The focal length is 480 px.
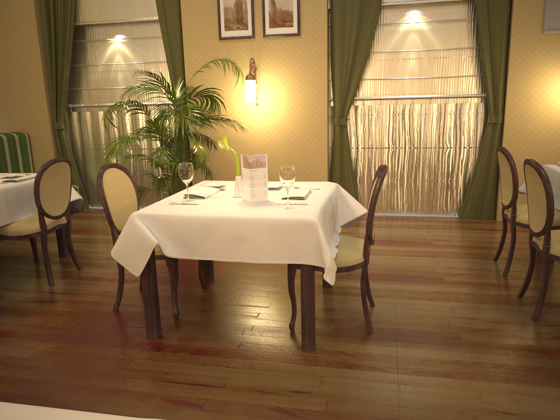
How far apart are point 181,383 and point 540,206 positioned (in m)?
2.26

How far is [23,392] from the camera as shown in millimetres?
2320

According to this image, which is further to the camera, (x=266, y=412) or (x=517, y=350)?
(x=517, y=350)

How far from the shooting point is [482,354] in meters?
2.55

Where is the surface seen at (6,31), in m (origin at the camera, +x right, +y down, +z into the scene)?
(-3.37, -2.19, 5.98)

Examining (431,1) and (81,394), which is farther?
(431,1)

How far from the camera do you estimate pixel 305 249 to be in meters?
2.47

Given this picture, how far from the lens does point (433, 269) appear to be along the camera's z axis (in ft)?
12.6

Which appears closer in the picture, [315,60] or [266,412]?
[266,412]

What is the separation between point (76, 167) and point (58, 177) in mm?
2745

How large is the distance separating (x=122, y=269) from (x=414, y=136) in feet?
11.8

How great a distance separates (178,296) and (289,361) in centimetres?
119

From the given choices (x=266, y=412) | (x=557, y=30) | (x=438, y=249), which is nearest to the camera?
(x=266, y=412)

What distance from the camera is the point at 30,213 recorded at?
3.81 meters

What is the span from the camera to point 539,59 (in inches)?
190

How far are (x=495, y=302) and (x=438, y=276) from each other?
1.75 ft

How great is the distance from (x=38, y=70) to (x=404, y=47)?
4410 millimetres

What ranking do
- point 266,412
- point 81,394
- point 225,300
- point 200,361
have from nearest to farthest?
point 266,412 < point 81,394 < point 200,361 < point 225,300

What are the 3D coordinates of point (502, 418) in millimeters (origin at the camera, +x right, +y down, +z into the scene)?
(939, 879, 2048)

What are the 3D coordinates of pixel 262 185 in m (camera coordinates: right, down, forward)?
(-0.10, -0.15, 2.84)

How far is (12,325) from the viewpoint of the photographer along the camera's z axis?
9.97ft

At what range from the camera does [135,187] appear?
11.2 feet

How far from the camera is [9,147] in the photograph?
587cm
